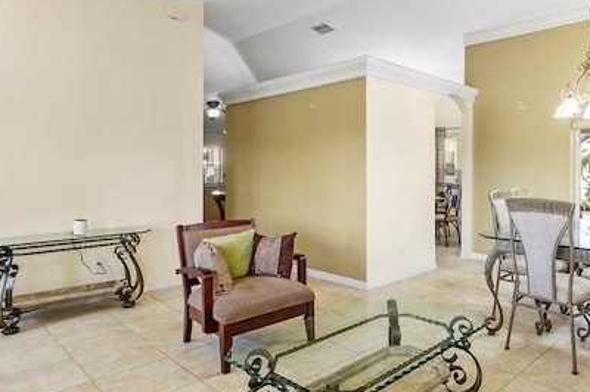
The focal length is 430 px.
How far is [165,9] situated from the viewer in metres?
4.82

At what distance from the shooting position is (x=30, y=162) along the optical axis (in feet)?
14.3

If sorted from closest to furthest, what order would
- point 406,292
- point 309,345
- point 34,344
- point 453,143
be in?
point 309,345 → point 34,344 → point 406,292 → point 453,143

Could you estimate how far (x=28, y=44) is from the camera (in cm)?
429

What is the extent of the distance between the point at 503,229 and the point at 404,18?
3285mm

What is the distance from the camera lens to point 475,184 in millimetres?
5900

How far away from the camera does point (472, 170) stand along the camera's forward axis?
5.92 meters

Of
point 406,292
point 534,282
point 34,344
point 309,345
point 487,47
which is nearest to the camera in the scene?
point 309,345

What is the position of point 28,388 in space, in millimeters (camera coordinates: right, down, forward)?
(-1578, 1153, 2957)

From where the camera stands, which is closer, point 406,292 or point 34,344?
point 34,344

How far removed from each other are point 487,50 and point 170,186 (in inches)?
181

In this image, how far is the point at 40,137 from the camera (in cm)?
438

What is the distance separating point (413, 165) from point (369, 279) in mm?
1492

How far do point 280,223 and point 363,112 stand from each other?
196 centimetres

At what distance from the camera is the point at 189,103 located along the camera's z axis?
503 cm

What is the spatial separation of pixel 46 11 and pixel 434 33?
15.3 feet

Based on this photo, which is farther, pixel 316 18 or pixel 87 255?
pixel 316 18

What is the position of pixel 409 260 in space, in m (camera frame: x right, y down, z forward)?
(1.42, 0.78, 5.14)

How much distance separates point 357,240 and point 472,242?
7.32 feet

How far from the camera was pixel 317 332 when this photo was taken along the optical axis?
2.56 meters

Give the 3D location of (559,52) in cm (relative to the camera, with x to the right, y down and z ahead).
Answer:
(339, -184, 495)

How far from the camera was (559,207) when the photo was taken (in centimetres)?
271

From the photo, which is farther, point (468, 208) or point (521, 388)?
point (468, 208)
